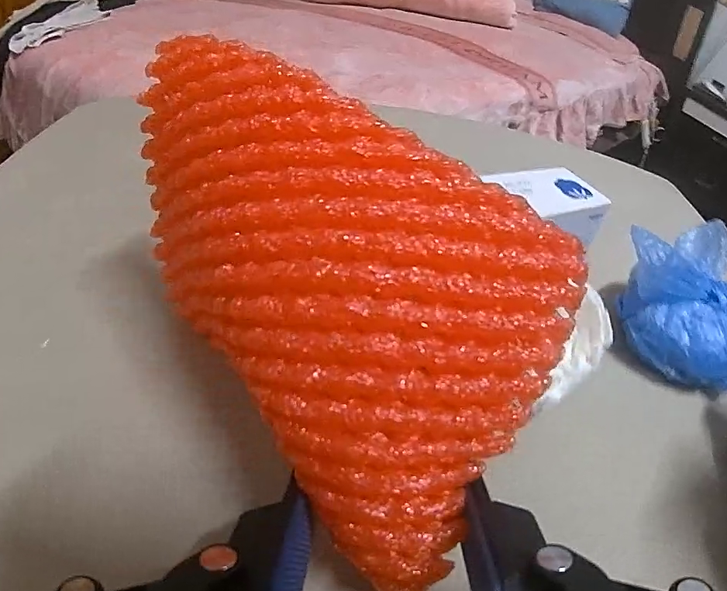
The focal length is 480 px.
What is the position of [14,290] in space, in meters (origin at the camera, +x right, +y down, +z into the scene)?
(-0.169, -0.009, 0.186)

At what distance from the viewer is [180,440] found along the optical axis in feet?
0.47

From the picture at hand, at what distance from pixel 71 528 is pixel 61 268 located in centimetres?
13.3

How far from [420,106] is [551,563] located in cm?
60.0

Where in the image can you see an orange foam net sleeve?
[353,312]

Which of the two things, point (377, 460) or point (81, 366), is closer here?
point (377, 460)

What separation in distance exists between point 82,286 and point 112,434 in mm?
85

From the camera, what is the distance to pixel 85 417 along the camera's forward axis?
144 millimetres

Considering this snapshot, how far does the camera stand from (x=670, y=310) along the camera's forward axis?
180 mm

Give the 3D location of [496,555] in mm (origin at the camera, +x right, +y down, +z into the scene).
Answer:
(24, 46, 74)

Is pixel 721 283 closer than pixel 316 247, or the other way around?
pixel 316 247

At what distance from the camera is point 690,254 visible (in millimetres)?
214

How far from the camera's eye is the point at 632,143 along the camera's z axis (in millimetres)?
1350

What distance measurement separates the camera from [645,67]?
1.40 metres

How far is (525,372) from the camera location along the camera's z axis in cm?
9.1

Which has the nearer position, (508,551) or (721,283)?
(508,551)

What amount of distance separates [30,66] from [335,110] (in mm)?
1142

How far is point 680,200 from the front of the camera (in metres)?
0.36
